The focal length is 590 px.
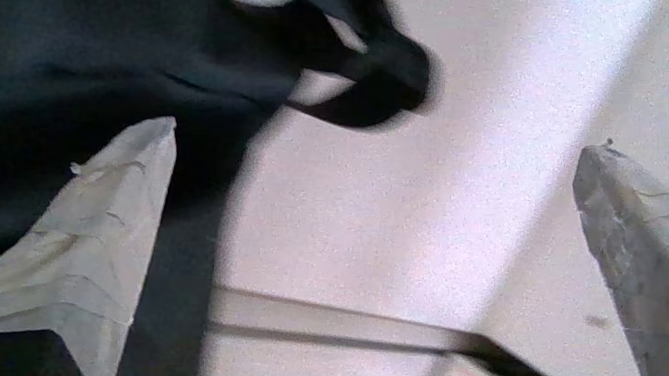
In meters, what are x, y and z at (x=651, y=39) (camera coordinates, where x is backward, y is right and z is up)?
(-0.617, 0.333, 0.156)

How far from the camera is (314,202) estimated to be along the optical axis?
381 millimetres

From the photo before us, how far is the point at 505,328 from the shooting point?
0.617 m

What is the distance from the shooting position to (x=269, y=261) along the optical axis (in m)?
0.374

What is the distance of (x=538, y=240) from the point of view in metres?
0.626

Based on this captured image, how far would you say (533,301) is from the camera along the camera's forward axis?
1.999 feet

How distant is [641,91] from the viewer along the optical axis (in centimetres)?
60.8

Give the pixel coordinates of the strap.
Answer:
[369, 75]

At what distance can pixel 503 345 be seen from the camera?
613 millimetres

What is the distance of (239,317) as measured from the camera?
37.7cm

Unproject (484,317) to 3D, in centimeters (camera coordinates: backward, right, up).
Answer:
(-62.7, 15.8, -13.6)
